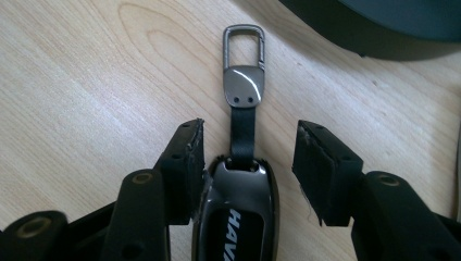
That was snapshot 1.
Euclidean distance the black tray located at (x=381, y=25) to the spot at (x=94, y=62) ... 5.4 in.
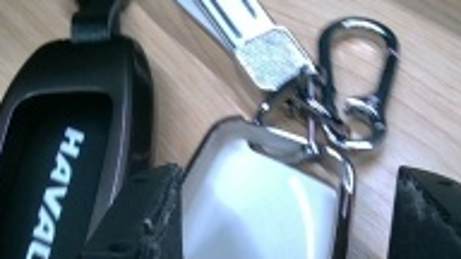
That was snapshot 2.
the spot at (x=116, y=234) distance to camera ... 2.8 in.
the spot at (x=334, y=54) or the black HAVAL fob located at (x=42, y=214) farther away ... The spot at (x=334, y=54).
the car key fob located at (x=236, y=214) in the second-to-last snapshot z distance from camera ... 3.5 in.
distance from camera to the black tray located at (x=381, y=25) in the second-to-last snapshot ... 3.6 in.
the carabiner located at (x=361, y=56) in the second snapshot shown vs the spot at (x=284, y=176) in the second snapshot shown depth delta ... 1.2 in.
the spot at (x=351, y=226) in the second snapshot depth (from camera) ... 4.5 in.
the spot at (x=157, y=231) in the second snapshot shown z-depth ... 2.9 in.
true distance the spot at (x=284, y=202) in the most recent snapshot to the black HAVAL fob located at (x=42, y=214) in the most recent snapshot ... 2.1 in.
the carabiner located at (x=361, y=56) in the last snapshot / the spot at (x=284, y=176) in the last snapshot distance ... 2.0 in.
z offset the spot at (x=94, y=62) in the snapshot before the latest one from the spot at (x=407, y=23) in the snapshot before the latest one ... 1.3 in.
